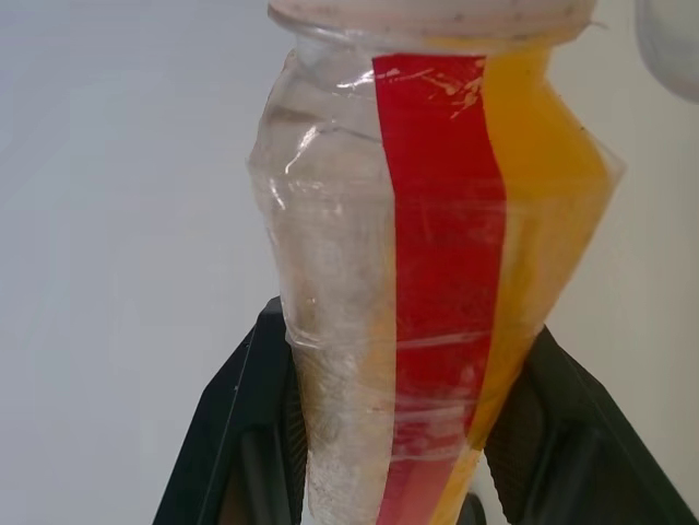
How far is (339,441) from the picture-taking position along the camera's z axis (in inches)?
2.87

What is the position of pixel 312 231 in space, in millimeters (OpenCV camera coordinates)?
(-5, -5, 61)

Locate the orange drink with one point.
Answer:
[541, 209]

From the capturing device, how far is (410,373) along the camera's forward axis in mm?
63

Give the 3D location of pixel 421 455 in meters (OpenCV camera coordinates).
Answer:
(0.012, 0.032, 0.071)

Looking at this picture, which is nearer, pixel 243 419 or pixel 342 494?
pixel 243 419

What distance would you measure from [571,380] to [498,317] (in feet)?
0.052

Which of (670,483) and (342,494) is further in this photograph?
(342,494)

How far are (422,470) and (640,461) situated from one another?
0.108ft

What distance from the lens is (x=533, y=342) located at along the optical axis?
0.066 meters

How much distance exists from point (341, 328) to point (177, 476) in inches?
1.16

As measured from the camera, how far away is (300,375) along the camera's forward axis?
69 mm

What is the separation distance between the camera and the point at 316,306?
6.4cm

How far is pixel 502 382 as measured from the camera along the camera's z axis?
0.065 m

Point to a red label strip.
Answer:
[437, 275]

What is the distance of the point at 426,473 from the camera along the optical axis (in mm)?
74

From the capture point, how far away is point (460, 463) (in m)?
0.074
